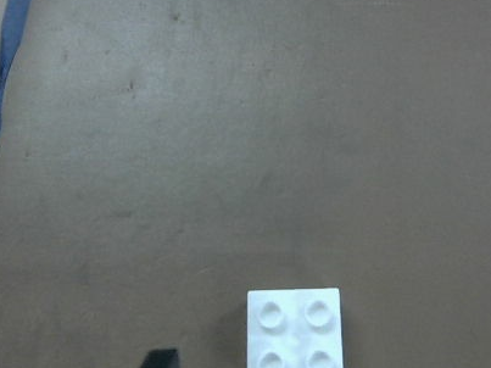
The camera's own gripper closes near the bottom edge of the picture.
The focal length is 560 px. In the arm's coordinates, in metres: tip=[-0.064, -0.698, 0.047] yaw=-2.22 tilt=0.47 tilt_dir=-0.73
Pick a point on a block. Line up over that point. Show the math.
Block: pixel (295, 324)
Spot straight below the gripper: (342, 366)
Gap right in the picture: about -0.015 m
Gap up in the picture: about 0.014 m
Picture right, in the arm's axes = (cos(yaw), sin(yaw)) = (cos(-2.22), sin(-2.22)) = (-0.605, -0.797)
Picture up, in the arm's axes = (-sin(yaw), cos(yaw)) = (0.797, -0.605)
Move = gap right * picture right + gap up * picture up = -0.015 * (-0.605, -0.797) + 0.014 * (0.797, -0.605) = (0.020, 0.003) m
New position = tip + move = (-0.064, -0.698) + (0.020, 0.003) = (-0.044, -0.695) m
Length of the move = sqrt(0.020^2 + 0.003^2) = 0.02022 m
Already lined up (within 0.02 m)? 0.02022 >= 0.02, so no
